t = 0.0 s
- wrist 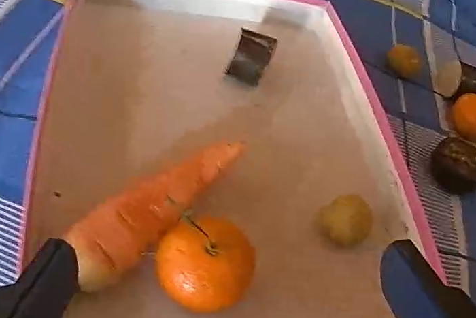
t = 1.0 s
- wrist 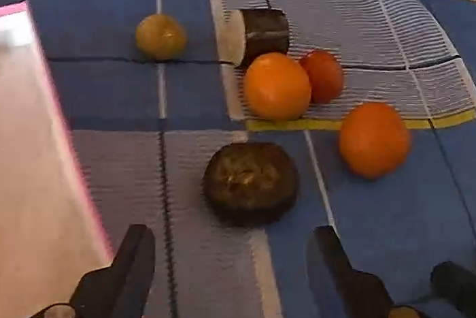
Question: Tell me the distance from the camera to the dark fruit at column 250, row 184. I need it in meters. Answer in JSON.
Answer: {"value_m": 0.180}

